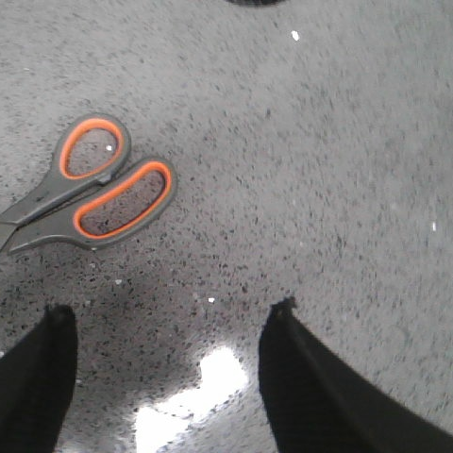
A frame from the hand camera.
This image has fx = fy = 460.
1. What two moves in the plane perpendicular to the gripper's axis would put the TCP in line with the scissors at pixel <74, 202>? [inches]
2.2 inches to the left; 0.9 inches down
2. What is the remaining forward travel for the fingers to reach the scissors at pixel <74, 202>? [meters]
about 0.165 meters
